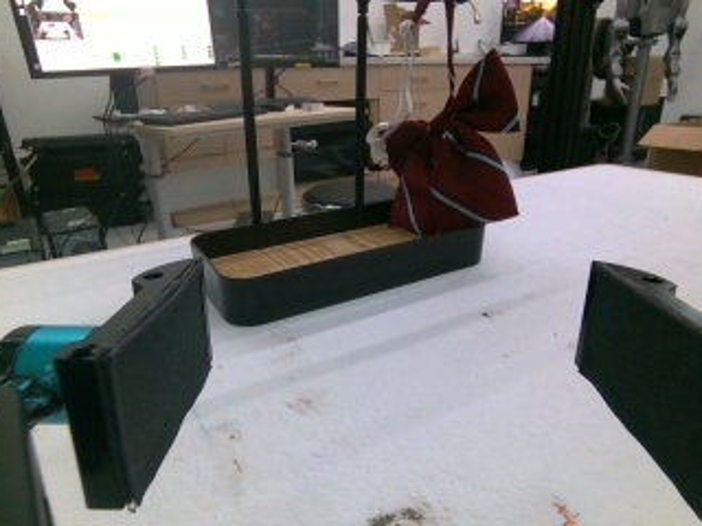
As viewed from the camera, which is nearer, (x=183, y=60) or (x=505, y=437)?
(x=505, y=437)

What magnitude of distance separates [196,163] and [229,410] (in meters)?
1.663

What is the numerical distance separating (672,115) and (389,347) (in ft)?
11.936

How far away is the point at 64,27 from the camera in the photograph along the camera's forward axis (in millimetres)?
1386

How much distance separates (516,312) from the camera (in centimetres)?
30.6

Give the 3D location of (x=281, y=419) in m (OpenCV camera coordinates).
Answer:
(-0.030, 0.067, 0.203)

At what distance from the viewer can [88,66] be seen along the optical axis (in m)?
1.461

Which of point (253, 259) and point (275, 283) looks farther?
point (253, 259)

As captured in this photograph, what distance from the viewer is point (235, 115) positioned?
133.3 cm

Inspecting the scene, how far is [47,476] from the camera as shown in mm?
174

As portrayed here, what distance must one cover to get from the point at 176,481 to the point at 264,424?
0.135 feet

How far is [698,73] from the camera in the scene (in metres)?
2.932

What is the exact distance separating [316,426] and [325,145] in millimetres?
2005

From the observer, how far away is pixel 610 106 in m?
2.510

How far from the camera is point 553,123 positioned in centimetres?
186.6

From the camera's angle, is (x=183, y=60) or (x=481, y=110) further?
(x=183, y=60)

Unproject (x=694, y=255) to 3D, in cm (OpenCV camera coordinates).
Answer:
(30.2, -0.7, 41.9)

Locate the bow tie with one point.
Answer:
(450,165)

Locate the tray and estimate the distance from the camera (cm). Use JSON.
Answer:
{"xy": [343, 281], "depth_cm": 30.3}
